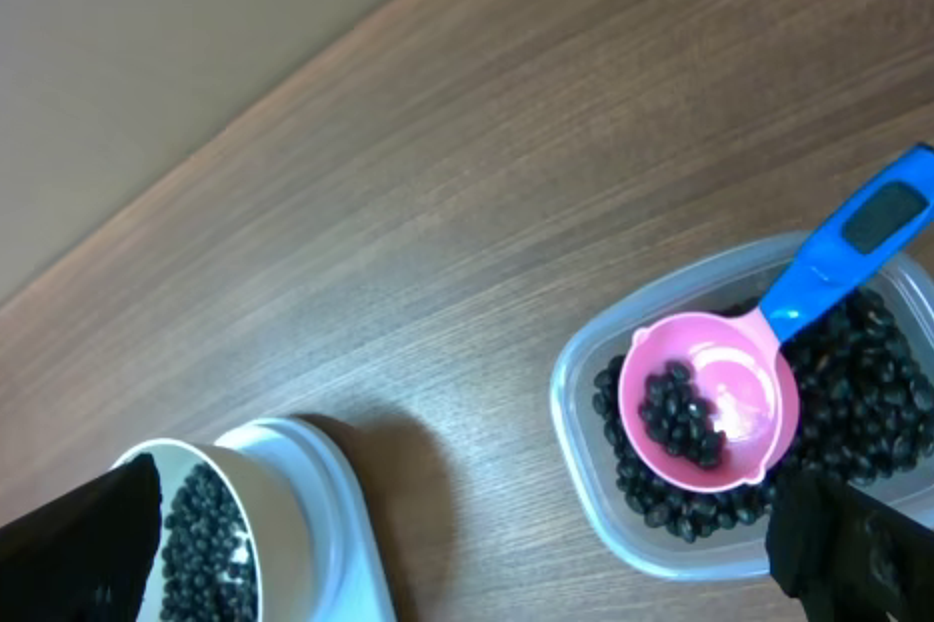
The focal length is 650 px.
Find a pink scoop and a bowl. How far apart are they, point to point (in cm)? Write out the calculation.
Pink scoop: at (743, 379), depth ≈ 27.8 cm
Bowl: at (729, 279), depth ≈ 26.9 cm
Offset in the image plane ≈ 4.4 cm
Depth offset = 27.8 − 26.9 = 0.9 cm
Straight-line distance = √(offset in the image plane² + depth offset²) = √(4.4² + 0.9²) = 4.5 cm
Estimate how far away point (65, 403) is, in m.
0.62
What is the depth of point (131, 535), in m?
0.09
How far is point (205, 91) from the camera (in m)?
0.52
